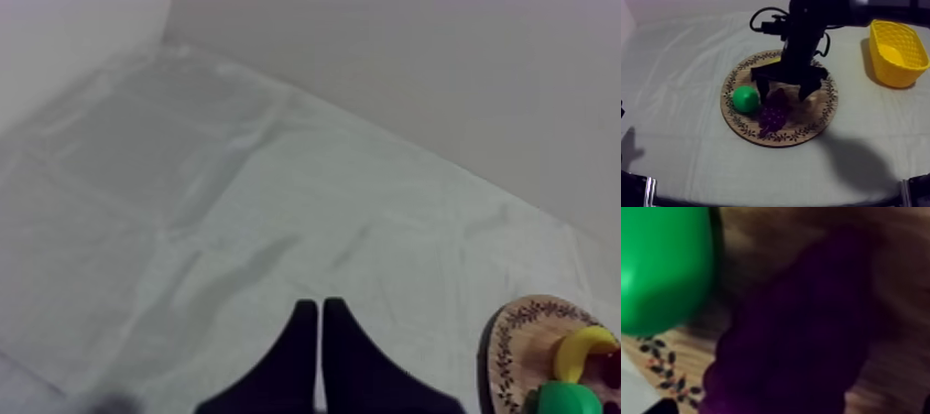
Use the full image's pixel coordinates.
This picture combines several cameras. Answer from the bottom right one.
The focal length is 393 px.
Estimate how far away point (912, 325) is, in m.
0.177
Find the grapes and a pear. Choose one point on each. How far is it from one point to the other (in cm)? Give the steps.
Grapes: at (789, 351), depth: about 14.5 cm
Pear: at (643, 243), depth: about 13.7 cm
Gap in the image plane: about 6.9 cm
Depth gap = 14.5 - 13.7 = 0.8 cm
Straight-line distance = sqrt(gap in the image plane^2 + depth gap^2) = sqrt(6.9^2 + 0.8^2) = 6.9 cm
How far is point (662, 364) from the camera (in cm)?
21.0
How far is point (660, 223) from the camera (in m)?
0.141
